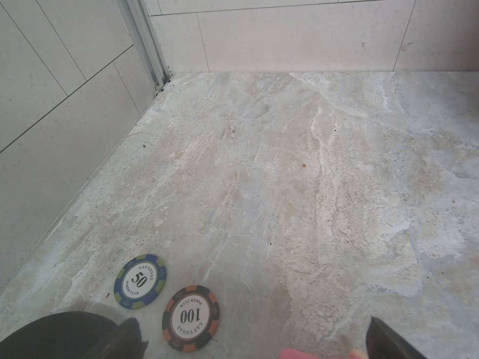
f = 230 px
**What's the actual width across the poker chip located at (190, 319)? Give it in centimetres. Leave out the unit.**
3.9

